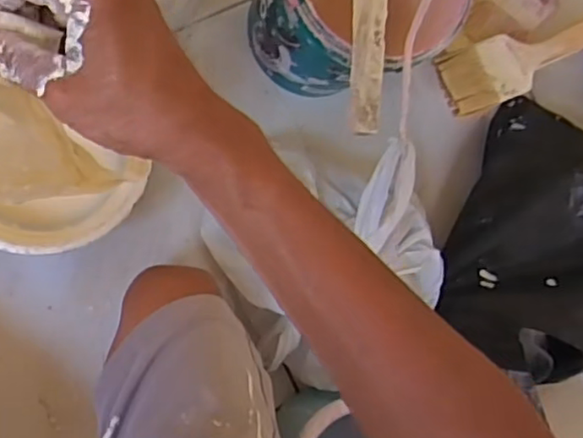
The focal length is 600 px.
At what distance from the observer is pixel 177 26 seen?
622mm

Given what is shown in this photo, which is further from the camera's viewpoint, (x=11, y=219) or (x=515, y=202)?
(x=515, y=202)

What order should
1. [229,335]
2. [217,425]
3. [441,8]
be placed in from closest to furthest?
[217,425] < [229,335] < [441,8]

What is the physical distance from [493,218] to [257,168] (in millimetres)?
435

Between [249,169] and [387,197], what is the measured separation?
0.886ft

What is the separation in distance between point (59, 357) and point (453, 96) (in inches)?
18.08

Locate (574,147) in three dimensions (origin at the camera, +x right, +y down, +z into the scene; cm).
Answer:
(27.5, -7.0, 65.6)

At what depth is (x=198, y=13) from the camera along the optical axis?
637 mm

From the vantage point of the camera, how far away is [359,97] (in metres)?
0.498

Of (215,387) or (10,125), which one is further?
(215,387)

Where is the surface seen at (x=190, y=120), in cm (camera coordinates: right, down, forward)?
(-4.3, -4.1, 25.0)

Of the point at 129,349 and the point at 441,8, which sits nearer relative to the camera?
the point at 129,349

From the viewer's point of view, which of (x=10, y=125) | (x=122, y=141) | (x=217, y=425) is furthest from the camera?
(x=217, y=425)

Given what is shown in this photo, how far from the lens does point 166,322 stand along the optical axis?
48.7cm

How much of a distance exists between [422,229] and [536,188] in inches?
5.89

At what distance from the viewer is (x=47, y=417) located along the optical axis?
1.854 ft

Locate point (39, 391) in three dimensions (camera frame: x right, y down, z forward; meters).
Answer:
(-0.249, 0.171, 0.564)

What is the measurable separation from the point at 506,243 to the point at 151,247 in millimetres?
354

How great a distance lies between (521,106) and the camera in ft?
2.318

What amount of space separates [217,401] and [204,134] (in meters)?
0.275

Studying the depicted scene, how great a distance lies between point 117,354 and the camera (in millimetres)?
500

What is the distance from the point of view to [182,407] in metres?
0.454

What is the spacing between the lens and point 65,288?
1.891 ft
